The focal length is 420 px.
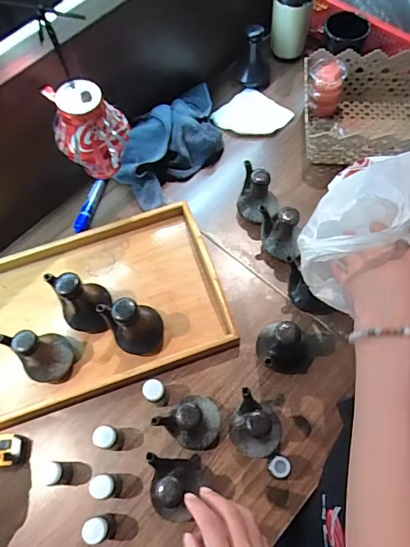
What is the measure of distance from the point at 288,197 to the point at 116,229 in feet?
0.974

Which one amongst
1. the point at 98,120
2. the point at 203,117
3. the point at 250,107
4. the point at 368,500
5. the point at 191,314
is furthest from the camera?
the point at 250,107

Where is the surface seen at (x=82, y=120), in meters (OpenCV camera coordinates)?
(-0.149, -0.187, 0.516)

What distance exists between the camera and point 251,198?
660mm

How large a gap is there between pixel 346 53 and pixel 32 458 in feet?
2.619

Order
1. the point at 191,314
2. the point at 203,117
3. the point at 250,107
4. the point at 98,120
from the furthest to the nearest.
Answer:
the point at 250,107 > the point at 203,117 > the point at 191,314 > the point at 98,120

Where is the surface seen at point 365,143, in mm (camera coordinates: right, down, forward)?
(259, -210, 681)

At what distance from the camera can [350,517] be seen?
1.064 feet

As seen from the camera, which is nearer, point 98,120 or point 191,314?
point 98,120

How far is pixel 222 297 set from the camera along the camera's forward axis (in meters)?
0.609

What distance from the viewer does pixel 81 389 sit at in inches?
22.73

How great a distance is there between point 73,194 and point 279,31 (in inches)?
19.73

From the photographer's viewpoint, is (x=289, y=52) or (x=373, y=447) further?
(x=289, y=52)

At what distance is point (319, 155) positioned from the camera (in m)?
0.716

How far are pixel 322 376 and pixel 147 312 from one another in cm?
26.2

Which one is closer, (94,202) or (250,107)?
(94,202)

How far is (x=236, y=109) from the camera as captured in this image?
0.823 meters

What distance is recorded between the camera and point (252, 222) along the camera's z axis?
0.683m

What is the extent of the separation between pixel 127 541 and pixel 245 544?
0.227 meters

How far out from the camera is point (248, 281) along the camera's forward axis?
2.146 ft

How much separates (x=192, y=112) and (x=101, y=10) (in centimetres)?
19.6

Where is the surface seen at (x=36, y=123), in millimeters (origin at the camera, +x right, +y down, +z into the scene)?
(-241, -214, 601)

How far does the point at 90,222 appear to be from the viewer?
2.331 ft
